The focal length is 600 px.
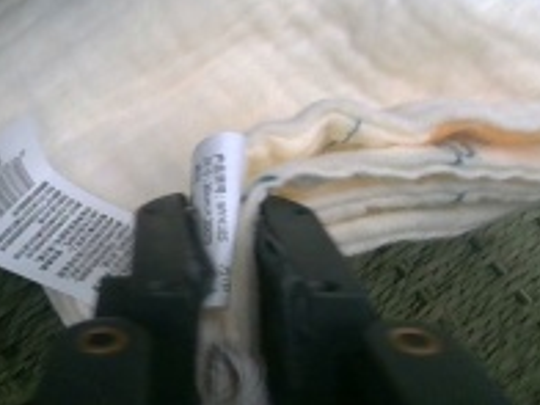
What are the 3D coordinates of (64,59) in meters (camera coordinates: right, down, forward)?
(-0.048, -0.034, 0.135)

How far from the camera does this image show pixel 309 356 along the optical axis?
7.4 centimetres

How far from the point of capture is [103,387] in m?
0.058

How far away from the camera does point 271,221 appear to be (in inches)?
3.74

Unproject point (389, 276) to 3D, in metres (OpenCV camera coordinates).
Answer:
(0.038, 0.024, 0.204)

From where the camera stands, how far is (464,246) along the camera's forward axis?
0.211 metres

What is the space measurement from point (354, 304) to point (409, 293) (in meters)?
0.131

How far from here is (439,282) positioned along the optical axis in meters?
0.205

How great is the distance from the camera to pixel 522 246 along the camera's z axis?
8.39 inches

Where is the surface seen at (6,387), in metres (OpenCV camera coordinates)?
(-0.082, 0.058, 0.175)

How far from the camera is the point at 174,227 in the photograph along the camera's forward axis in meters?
0.095

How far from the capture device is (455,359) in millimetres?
68

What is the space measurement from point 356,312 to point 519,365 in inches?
5.58

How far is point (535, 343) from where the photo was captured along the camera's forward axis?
20.1cm
